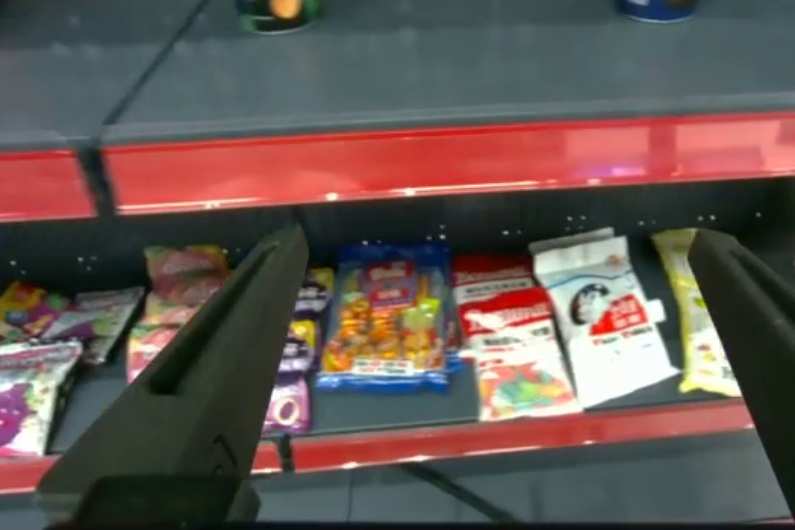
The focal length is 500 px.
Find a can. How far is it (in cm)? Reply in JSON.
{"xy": [280, 14], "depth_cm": 39.2}
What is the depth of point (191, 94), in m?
0.335
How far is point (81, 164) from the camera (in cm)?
30.2
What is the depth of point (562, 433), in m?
0.618
